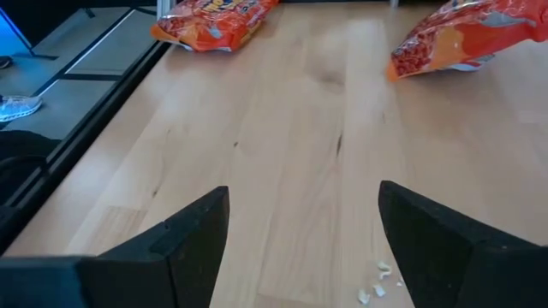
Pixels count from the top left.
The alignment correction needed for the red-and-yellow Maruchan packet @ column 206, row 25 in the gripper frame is 0.09 metres left and 0.08 metres up.
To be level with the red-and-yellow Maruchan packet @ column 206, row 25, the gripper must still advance 0.26 metres.
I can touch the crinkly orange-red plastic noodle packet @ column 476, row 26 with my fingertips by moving 0.15 metres right, 0.07 metres up and 0.15 metres forward.
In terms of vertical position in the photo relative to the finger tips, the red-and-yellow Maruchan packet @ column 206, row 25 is further up.
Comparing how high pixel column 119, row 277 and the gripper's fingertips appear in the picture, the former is lower.
